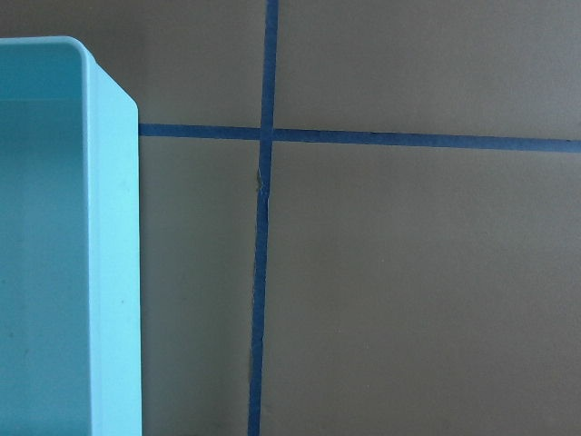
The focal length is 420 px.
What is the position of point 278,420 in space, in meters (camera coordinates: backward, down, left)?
(-0.352, 0.171, 0.011)

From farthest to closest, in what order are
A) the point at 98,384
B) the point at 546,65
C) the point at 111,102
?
the point at 546,65 > the point at 111,102 > the point at 98,384

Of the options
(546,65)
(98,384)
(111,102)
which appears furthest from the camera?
(546,65)

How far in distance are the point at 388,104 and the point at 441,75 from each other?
49 millimetres

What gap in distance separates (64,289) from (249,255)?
0.512 feet

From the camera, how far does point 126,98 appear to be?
0.317 metres

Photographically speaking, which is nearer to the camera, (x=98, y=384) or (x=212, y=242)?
(x=98, y=384)

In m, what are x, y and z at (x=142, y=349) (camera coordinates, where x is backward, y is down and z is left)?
(-0.352, 0.111, 0.125)

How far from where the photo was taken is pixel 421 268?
1.141ft

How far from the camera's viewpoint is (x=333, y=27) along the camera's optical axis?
1.129 ft

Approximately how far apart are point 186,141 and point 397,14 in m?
0.202

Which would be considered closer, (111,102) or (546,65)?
(111,102)

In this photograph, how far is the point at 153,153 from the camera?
0.348 meters

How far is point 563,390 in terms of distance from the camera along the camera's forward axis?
1.143 ft

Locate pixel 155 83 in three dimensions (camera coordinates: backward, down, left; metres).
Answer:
(-0.347, -0.110, 0.112)

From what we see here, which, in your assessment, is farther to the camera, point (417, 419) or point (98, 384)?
point (417, 419)

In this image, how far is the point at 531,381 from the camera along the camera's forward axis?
0.349 meters

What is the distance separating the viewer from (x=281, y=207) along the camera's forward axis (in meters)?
0.348

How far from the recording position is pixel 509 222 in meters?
0.346

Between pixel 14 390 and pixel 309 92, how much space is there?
35.1cm

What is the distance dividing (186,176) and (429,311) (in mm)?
231

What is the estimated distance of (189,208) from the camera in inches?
13.73

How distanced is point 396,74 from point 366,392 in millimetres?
265
